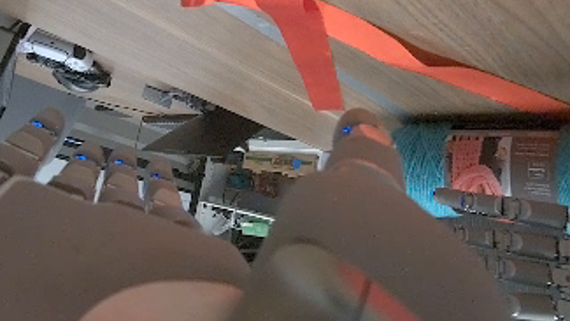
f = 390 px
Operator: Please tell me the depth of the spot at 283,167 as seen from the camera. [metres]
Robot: 2.089 metres
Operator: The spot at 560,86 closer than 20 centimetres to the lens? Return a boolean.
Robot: false
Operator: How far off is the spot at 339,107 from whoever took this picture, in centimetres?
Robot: 53.0 centimetres
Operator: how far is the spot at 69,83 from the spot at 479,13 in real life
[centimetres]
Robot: 88.1 centimetres
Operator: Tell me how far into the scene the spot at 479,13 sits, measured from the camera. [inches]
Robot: 11.2 inches
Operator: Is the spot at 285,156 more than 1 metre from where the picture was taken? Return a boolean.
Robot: true
